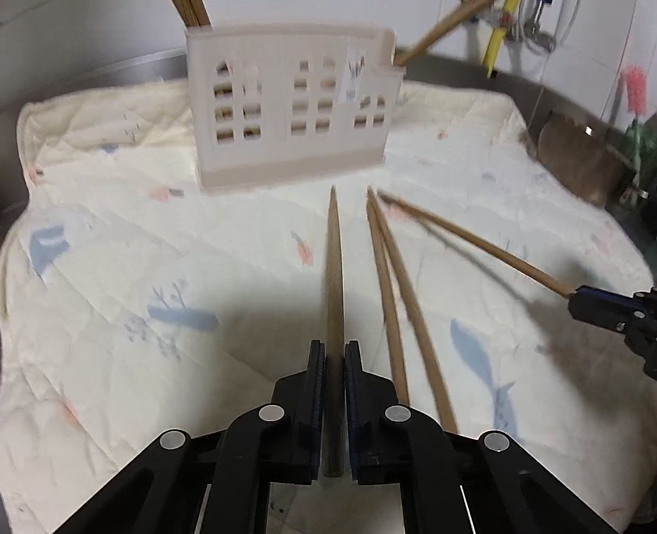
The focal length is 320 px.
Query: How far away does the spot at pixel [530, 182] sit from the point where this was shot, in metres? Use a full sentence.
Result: The camera is separated from the spot at pixel [530, 182] by 0.359 m.
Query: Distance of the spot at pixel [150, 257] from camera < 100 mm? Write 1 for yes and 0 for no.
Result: 0
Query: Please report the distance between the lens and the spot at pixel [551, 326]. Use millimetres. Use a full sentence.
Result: From the lens, the spot at pixel [551, 326] is about 198 mm away.
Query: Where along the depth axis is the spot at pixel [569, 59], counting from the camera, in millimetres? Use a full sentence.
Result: Looking through the camera, the spot at pixel [569, 59] is about 396 mm away.
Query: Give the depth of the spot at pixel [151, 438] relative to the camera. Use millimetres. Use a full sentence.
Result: The spot at pixel [151, 438] lies at roughly 125 mm from the camera.
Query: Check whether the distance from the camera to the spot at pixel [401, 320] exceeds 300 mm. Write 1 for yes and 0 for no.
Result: 0
